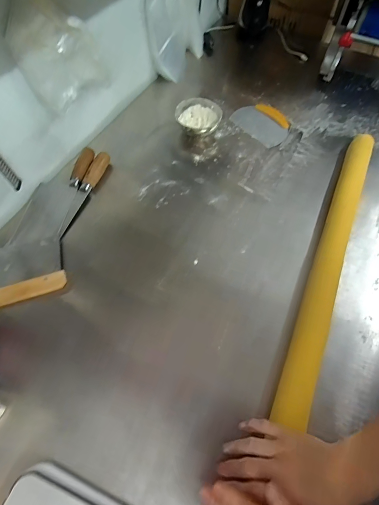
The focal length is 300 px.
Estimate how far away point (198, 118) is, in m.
0.737
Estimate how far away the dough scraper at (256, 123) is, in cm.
80.1
